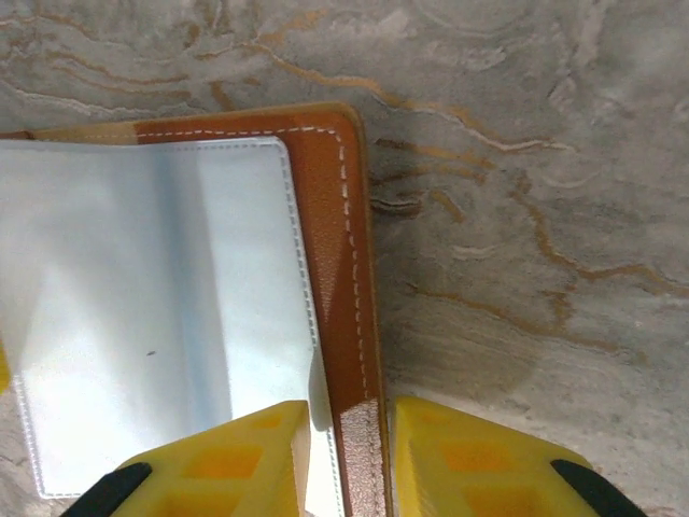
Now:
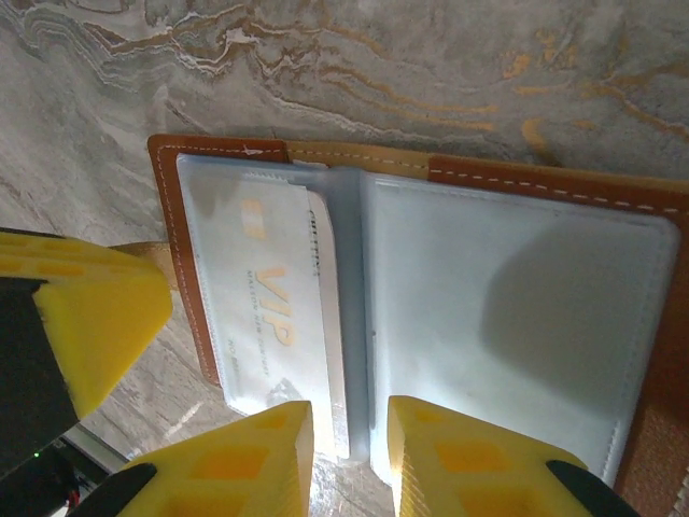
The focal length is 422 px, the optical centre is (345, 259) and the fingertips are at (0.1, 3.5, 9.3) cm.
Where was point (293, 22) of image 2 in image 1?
[11, 12]
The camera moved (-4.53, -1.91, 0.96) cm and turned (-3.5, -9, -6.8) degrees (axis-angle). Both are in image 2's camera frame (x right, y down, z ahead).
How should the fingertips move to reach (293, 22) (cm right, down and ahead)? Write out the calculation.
Same point in image 1: (11, 12)
Lens distortion: small
With the camera's turn undone = (11, 12) rotated by (3.5, 9, 6.8) degrees = (127, -30)
Shift in x = 127 - 293 = -166 px
Pixels from centre = 127 - 345 = -218 px
Depth = (focal length × move right - pixels from centre × move ahead) / shift = (422 × (-4.53) - (-218) × 0.96) / (-166) = (-1911.66 - (-209.28)) / (-166) = -1702.38 / (-166) = 10.3 cm
Right of the camera = (x - centre x) × depth / focal length = (293 - 345) × 10.3 / 422 = -1.3 cm
Down from the camera = (y - centre y) × depth / focal length = (22 - 259) × 10.3 / 422 = -5.8 cm
From the fingertips = (right, down, depth) - fingertips = (-1.3, -5.8, 10.3) - (0.1, 3.5, 9.3) = (-1.4, -9.3, 1.0) cm
Would the fingertips close on that exact spot? no
